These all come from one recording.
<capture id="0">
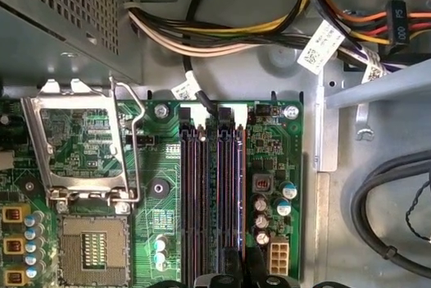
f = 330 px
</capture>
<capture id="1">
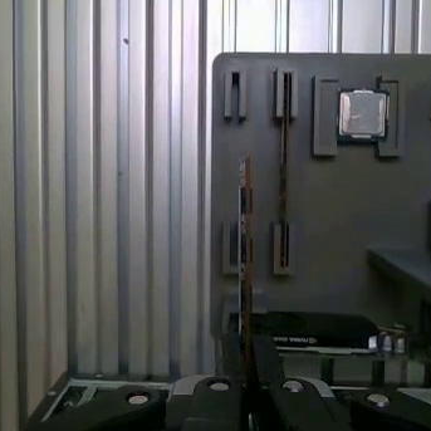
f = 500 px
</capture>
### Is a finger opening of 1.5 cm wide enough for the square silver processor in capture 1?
no

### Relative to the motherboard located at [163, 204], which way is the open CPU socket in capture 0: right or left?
left

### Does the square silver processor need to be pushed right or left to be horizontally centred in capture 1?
left

